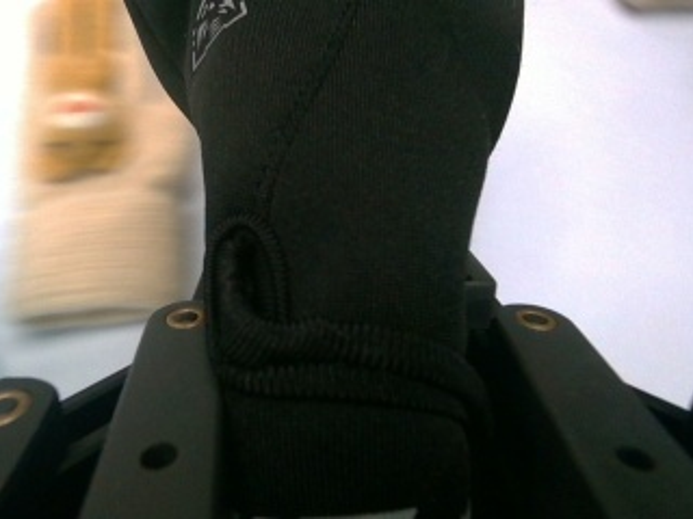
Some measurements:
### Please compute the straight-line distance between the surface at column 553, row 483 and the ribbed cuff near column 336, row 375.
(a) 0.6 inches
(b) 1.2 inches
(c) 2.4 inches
(b)

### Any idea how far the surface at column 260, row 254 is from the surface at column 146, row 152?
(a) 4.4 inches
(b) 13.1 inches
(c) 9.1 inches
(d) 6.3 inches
(d)

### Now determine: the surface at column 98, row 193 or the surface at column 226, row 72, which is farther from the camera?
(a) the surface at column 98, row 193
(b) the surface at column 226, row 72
(a)

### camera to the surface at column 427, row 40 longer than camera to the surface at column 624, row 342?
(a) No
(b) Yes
(a)

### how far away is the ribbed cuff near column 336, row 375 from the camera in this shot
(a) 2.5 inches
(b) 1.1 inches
(a)

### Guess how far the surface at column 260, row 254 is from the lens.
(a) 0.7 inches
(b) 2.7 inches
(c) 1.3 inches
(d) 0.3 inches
(b)

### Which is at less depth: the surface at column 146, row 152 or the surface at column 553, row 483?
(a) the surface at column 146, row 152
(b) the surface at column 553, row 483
(b)

